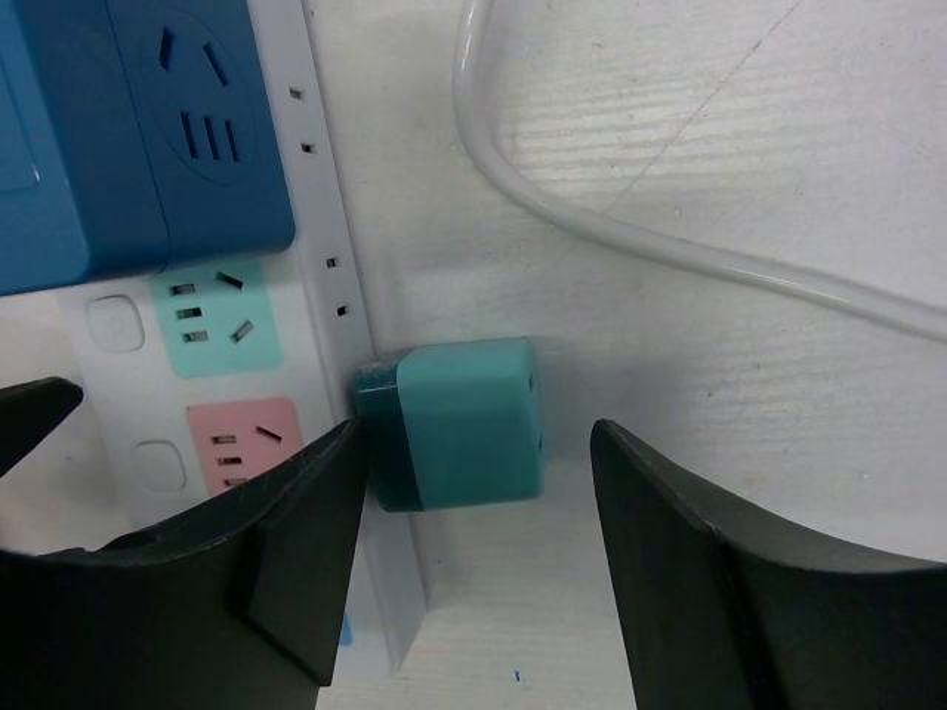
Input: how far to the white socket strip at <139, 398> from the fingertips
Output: I estimate 92 mm.
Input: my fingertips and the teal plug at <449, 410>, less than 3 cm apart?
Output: yes
